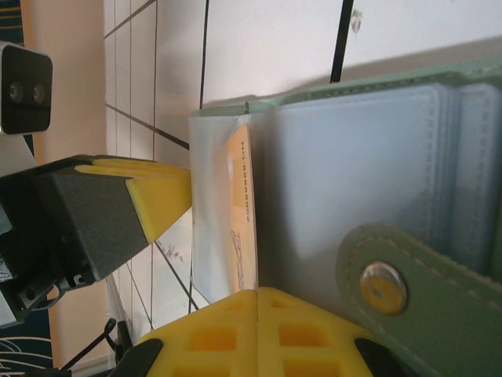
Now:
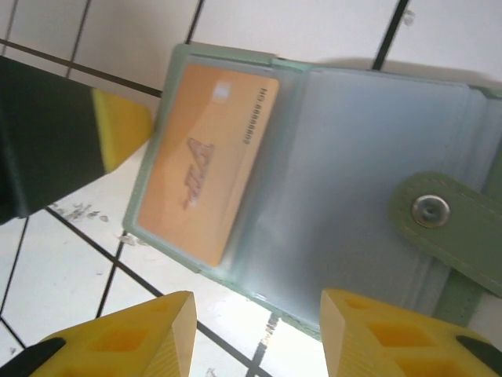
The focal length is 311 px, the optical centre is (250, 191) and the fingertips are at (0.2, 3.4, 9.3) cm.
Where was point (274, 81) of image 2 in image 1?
[245, 131]
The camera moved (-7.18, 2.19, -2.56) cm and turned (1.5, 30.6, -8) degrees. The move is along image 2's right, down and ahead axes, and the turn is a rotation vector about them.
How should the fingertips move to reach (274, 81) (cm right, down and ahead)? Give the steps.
In image 1: (245, 131)
Lens distortion: small
Without the rotation = (245, 131) rotated by (-1.5, -30.6, 8) degrees = (71, 117)
Disparity in x = 71 − 274 = -203 px
Pixels from centre = 71 − 250 = -179 px
Depth = (focal length × move right − pixels from centre × move ahead) / disparity = (311 × (-7.18) − (-179) × (-2.56)) / (-203) = (-2232.98 − 458.24) / (-203) = -2691.22 / (-203) = 13.3 cm
Right of the camera = (x − centre x) × depth / focal length = (274 − 250) × 13.3 / 311 = 1.0 cm
Down from the camera = (y − centre y) × depth / focal length = (81 − 191) × 13.3 / 311 = -4.7 cm
Offset = (right, down, depth) − fingertips = (1.0, -4.7, 13.3) − (0.2, 3.4, 9.3) = (0.8, -8.1, 4.0) cm
Between the fingers? no
